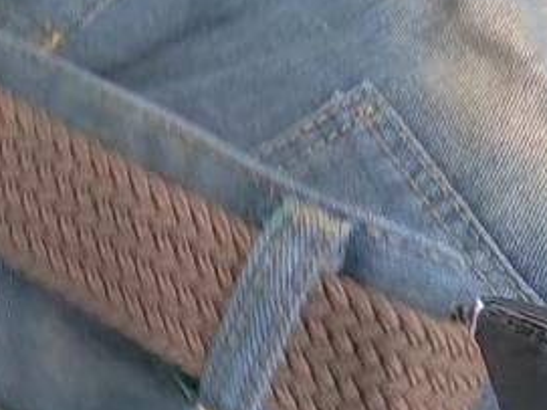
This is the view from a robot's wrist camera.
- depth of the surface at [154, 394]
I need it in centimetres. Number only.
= 14.7
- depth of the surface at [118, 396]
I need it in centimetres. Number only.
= 14.9
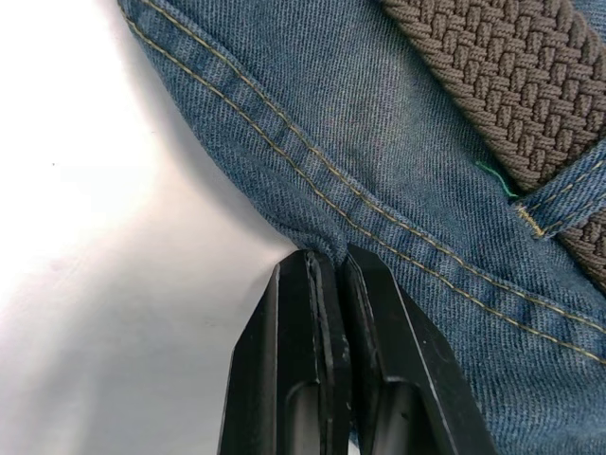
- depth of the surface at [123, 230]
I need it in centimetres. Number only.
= 9.2
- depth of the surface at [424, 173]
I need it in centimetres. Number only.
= 10.1
